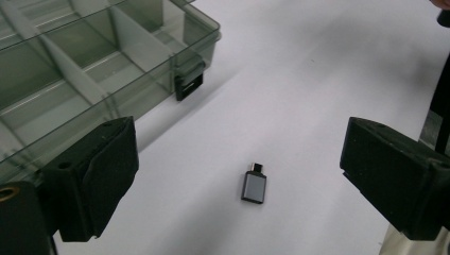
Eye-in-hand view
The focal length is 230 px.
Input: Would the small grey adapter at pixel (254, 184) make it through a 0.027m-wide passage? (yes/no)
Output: yes
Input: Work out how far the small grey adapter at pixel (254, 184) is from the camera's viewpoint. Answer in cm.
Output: 15.1
